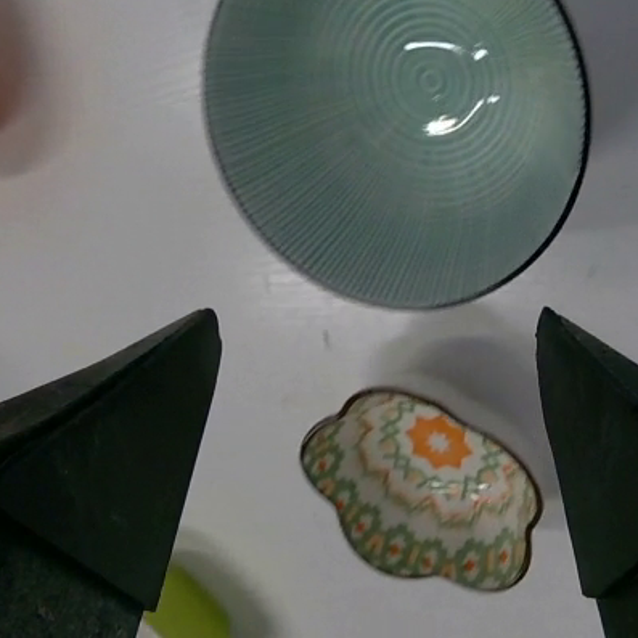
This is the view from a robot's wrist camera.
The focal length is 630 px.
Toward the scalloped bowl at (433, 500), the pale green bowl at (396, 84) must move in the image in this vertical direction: down.
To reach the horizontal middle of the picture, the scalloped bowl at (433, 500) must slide left.
